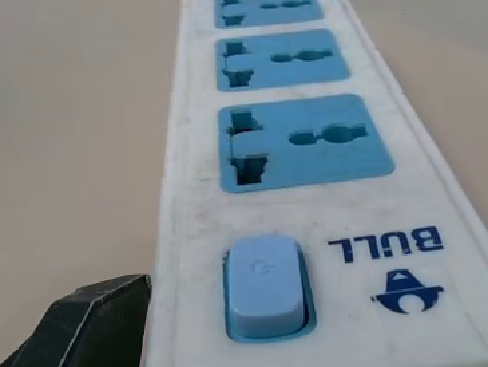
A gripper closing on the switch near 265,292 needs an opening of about 1.1 cm.
